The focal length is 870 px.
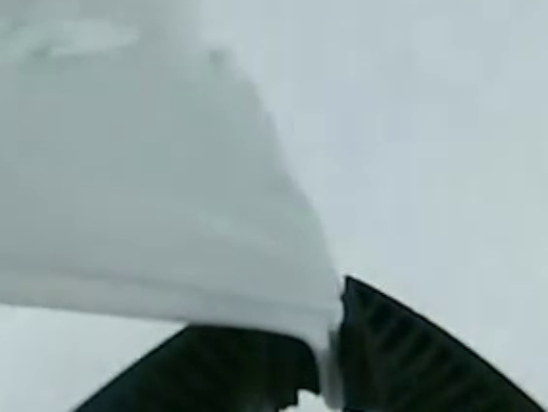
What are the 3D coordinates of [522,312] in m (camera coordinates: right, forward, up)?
(0.076, 0.264, -0.033)

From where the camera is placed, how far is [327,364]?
0.128 meters

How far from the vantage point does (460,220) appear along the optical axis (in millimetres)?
260

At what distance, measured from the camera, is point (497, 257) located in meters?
0.263

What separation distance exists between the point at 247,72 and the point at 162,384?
14.9cm

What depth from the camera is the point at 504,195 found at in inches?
10.44

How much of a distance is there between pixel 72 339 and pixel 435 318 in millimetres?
102

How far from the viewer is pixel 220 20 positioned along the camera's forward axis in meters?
0.244

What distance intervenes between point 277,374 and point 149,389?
0.019 m

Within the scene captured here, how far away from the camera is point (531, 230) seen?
0.876 ft

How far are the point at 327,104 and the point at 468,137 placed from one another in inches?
1.82

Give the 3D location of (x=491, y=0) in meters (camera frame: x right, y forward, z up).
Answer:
(0.068, 0.268, 0.064)

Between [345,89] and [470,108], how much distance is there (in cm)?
4.1

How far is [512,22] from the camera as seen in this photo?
0.883 feet

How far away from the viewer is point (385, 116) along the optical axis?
10.07 inches

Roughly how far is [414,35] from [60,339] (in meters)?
0.132

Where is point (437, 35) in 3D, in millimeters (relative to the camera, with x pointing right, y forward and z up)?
(50, 262, 52)

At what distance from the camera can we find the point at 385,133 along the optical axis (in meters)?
0.256
